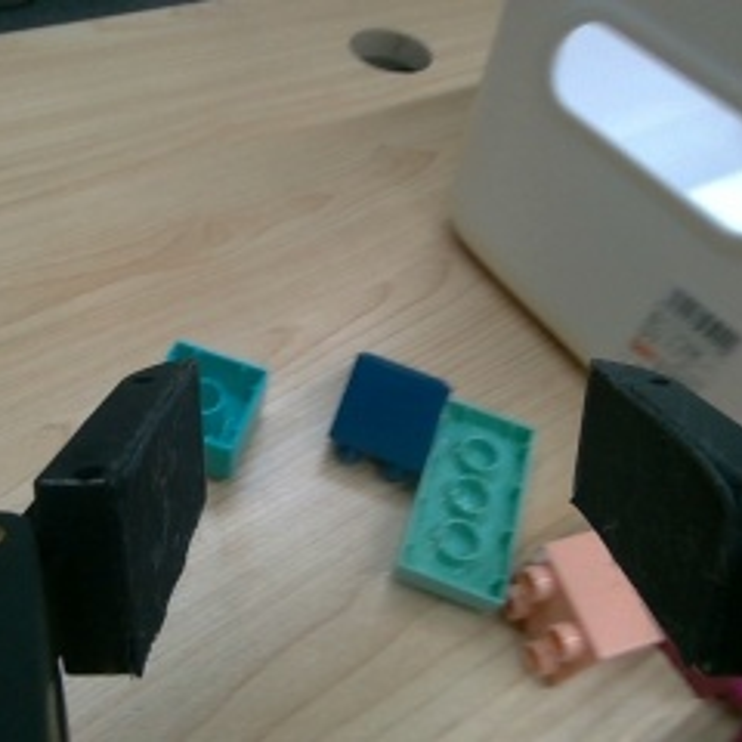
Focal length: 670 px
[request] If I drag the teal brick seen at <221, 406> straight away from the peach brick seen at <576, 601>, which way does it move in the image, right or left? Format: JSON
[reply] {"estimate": "left"}
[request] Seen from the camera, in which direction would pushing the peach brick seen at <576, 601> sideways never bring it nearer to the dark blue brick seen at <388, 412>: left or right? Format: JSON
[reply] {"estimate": "right"}
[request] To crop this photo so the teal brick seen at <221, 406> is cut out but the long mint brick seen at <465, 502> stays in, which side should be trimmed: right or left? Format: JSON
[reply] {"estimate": "left"}
